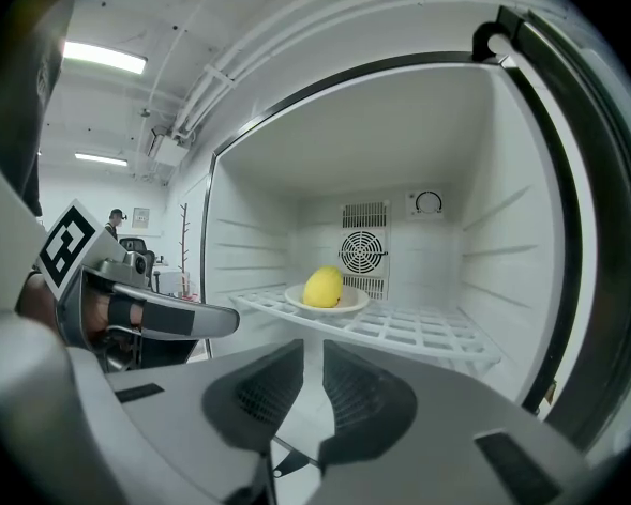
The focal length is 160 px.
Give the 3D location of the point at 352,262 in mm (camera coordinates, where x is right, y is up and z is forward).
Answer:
(75, -20, 320)

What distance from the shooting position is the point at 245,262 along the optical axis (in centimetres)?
29.3

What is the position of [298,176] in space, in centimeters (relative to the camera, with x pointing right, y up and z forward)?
(-3.3, 14.7, 29.4)

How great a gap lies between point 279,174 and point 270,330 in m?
0.33

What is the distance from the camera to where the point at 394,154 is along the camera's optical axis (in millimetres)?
202

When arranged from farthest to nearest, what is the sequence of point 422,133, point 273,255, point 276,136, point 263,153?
point 273,255 > point 263,153 > point 276,136 > point 422,133

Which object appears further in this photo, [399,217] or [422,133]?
[399,217]

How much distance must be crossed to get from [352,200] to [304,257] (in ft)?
0.56

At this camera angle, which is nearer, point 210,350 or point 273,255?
point 210,350

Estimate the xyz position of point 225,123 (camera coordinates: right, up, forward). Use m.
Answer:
(-1.150, 1.678, 1.625)

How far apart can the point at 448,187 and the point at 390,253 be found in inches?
6.25

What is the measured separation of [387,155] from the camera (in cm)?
20.8

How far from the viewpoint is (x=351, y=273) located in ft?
1.05

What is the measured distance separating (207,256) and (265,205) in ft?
0.51

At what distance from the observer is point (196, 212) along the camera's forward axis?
1.77 meters

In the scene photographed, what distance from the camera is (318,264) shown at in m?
0.37

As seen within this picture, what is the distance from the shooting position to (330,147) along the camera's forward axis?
0.680ft

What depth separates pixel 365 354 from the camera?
82mm

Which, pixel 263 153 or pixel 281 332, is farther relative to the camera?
pixel 281 332

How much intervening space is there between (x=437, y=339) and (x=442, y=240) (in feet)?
0.62

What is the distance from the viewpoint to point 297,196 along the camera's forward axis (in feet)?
1.26

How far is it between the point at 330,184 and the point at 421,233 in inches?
7.93

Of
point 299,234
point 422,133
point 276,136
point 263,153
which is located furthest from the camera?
point 299,234
